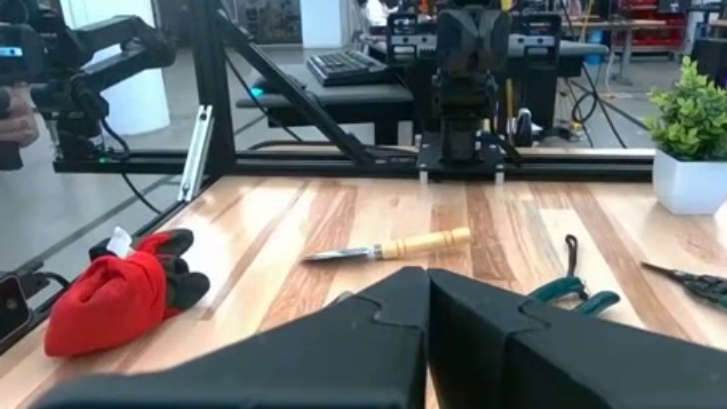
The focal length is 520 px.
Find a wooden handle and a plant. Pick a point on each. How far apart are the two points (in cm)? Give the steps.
Wooden handle: pixel (425, 244), depth ≈ 52.8 cm
Plant: pixel (698, 127), depth ≈ 56.8 cm
Offset in the image plane ≈ 32.9 cm
Depth offset = 56.8 − 52.8 = 4.0 cm
Straight-line distance = √(offset in the image plane² + depth offset²) = √(32.9² + 4.0²) = 33.1 cm
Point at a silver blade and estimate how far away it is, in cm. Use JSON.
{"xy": [361, 252], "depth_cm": 52.0}
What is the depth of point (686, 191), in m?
0.60
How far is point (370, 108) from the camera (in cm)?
105.5
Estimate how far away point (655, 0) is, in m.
4.52
